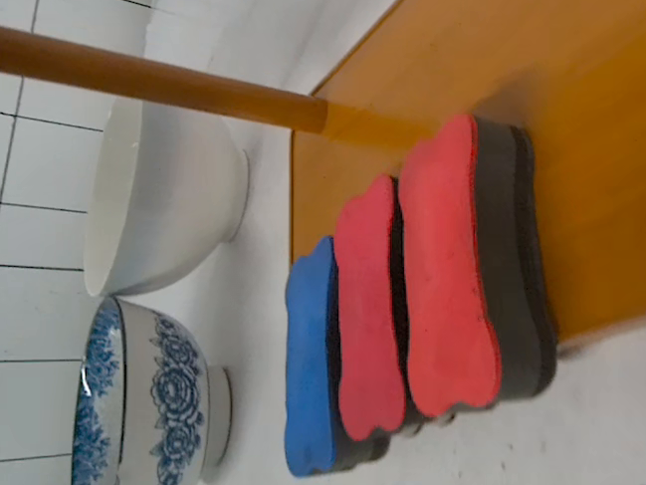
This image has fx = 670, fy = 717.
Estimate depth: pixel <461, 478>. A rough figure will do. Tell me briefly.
8 in, roughly.
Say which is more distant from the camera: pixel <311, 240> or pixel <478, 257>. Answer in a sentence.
Pixel <311, 240> lies farther out.
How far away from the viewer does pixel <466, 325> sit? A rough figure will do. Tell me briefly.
Estimated at 7 in.
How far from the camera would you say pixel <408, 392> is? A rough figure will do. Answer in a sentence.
The depth is 8 in.
